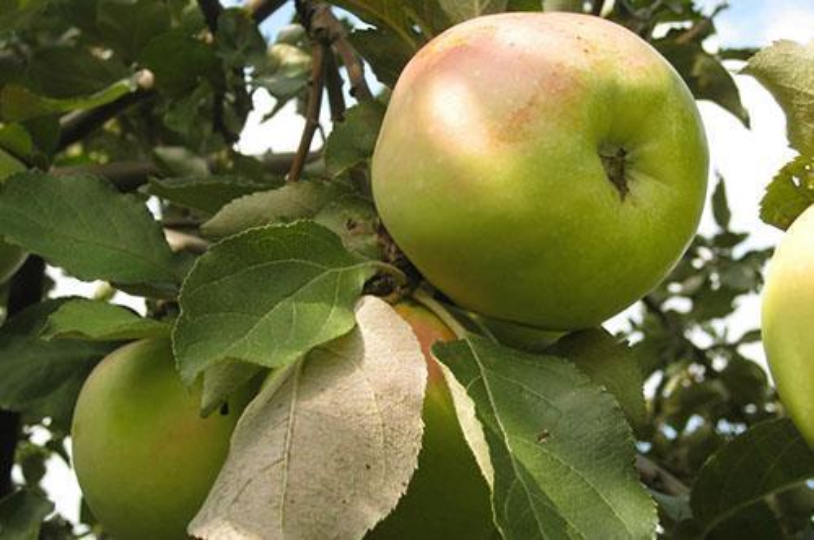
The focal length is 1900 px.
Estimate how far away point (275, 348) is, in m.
0.439
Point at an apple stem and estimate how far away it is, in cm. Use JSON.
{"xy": [440, 311], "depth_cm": 48.2}
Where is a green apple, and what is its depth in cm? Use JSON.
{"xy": [541, 166], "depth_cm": 44.5}
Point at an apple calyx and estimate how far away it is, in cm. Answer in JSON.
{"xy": [616, 168], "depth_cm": 46.2}
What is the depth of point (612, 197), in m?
0.453
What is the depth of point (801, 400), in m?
0.426
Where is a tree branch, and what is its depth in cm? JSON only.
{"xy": [145, 169], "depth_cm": 68.4}
